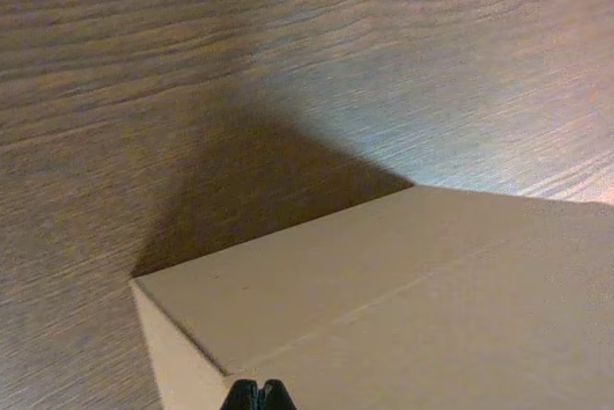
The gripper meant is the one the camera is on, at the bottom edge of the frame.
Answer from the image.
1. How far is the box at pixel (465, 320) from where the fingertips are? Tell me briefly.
roughly 7.7 centimeters
